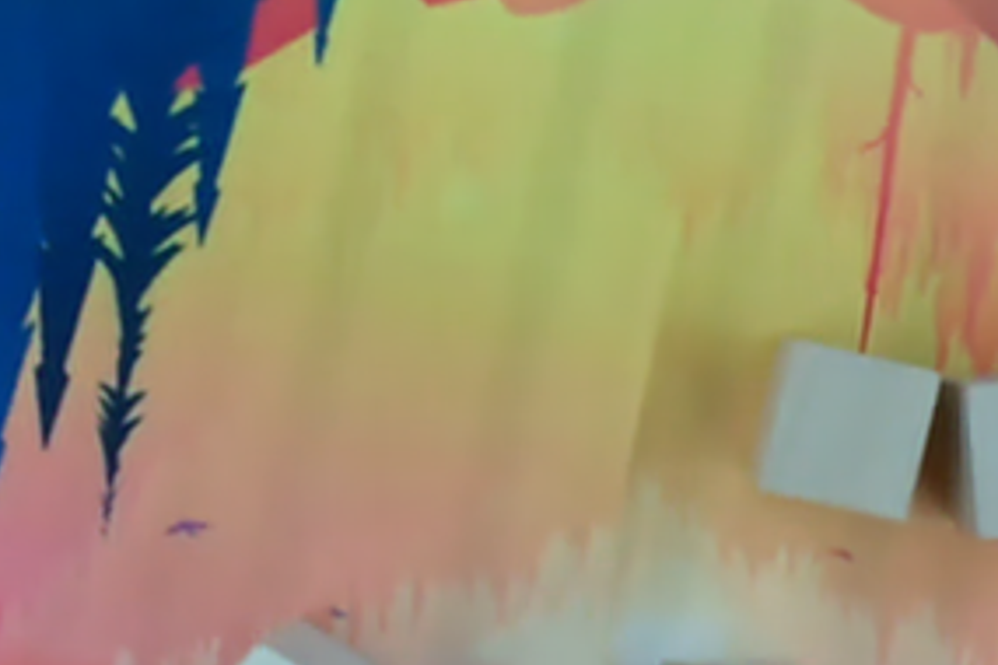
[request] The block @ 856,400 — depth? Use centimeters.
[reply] ~30.5 cm
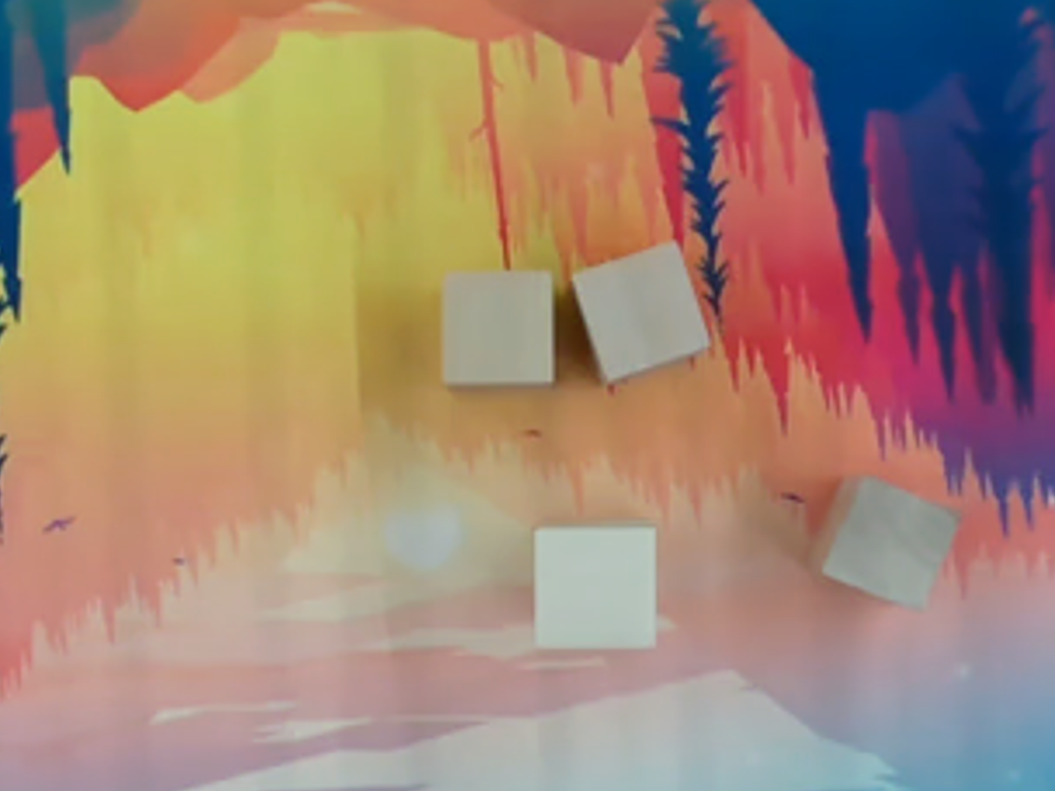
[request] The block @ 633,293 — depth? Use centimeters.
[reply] ~41.8 cm
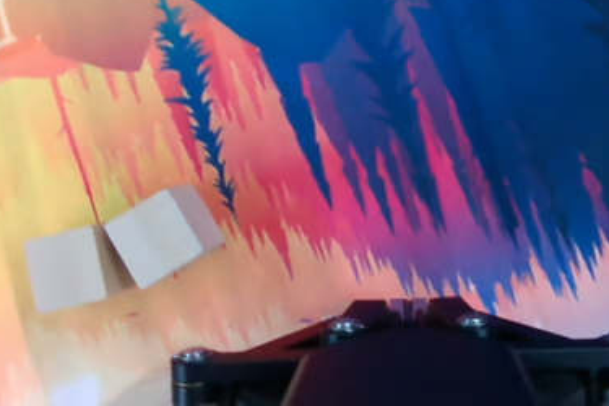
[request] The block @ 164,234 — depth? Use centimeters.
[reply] ~29.5 cm
